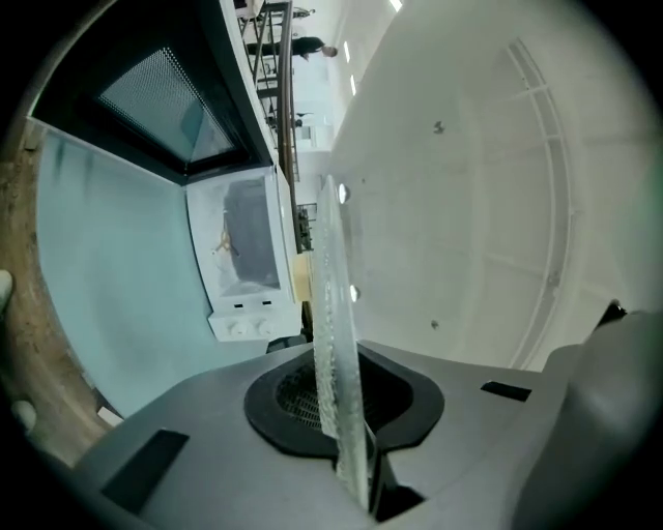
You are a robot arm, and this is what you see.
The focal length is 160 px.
**Question:** Let me know the depth of the surface at (x=218, y=159).
**Answer:** 9.0 inches

**Question:** Let me know the depth of the surface at (x=197, y=307).
**Answer:** 12.5 inches

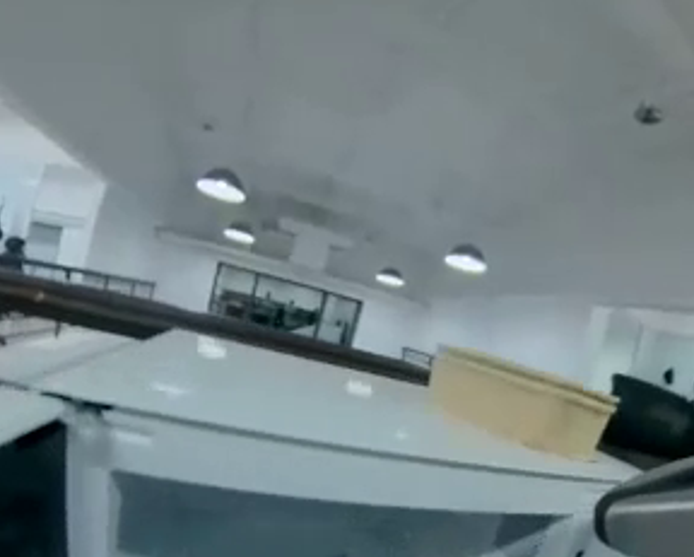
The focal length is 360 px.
**Question:** Let me know the depth of the surface at (x=71, y=466).
**Answer:** 4.3 inches

**Question:** Let me know the depth of the surface at (x=261, y=121).
**Answer:** 155.2 inches

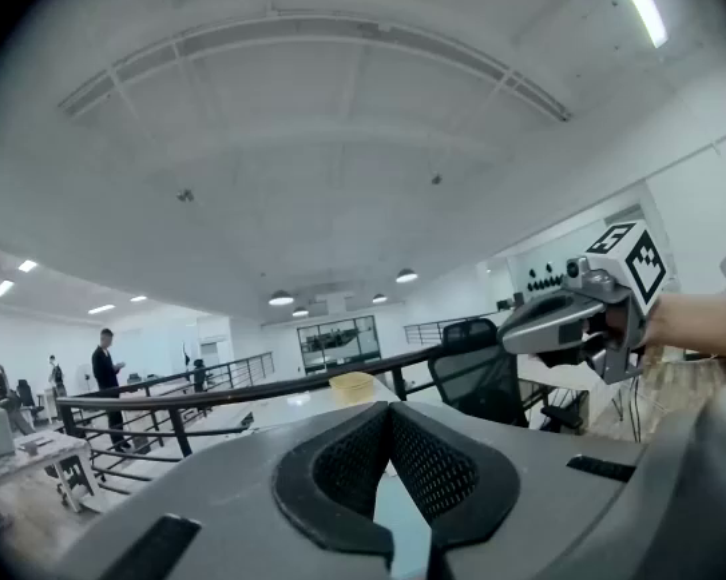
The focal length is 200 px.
**Question:** Let me know the depth of the surface at (x=314, y=424).
**Answer:** 3.0 inches

**Question:** Let me know the depth of the surface at (x=337, y=322).
**Answer:** 278.7 inches

